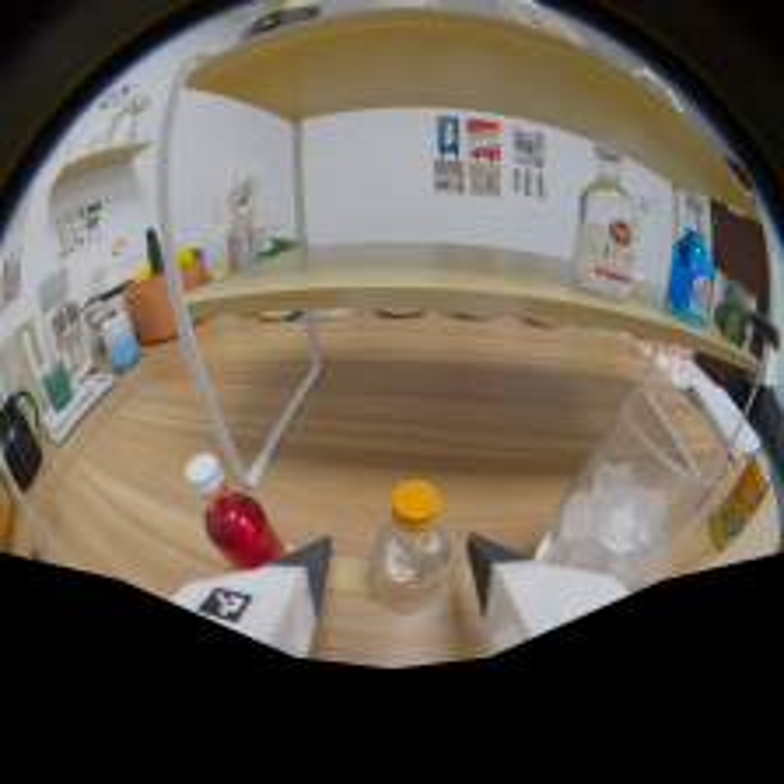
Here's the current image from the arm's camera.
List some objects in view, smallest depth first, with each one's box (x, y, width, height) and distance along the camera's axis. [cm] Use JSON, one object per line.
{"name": "clear glass liquor bottle", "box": [570, 140, 67, 161], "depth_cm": 10.8}
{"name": "clear bottle with orange cap", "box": [374, 480, 78, 132], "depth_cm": 12.0}
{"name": "red liquid bottle", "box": [186, 455, 98, 115], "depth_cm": 12.9}
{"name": "orange container", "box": [122, 259, 84, 84], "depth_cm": 45.2}

